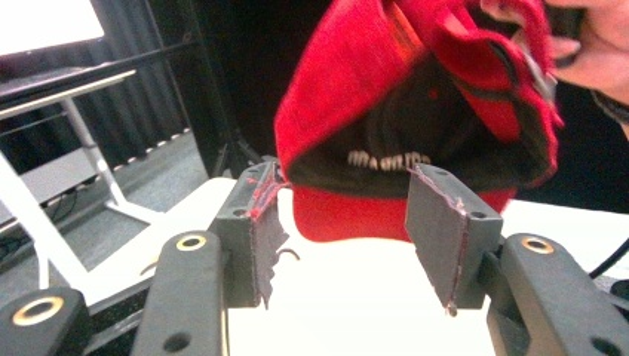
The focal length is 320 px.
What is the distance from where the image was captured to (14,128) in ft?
5.34

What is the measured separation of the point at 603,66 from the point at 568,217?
12.52 inches

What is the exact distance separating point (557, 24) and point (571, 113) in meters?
1.03

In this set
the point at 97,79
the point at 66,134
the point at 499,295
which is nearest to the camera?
the point at 499,295

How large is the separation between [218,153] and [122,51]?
112.7 centimetres

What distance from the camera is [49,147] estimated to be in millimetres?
1812

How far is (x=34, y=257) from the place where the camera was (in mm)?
1531

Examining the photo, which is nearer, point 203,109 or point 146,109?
point 203,109

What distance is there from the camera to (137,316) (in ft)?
0.20

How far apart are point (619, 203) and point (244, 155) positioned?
1.56m

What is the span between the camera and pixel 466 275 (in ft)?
0.25

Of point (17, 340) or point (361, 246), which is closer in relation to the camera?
point (17, 340)

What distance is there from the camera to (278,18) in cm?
135.4

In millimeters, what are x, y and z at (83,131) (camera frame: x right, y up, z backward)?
(-1110, 227, -1536)

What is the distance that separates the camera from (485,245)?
0.243ft

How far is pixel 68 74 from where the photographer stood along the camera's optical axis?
1034 mm

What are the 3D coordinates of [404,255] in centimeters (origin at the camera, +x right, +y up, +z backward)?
(12.8, -11.0, -45.9)

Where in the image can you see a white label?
[389, 157]
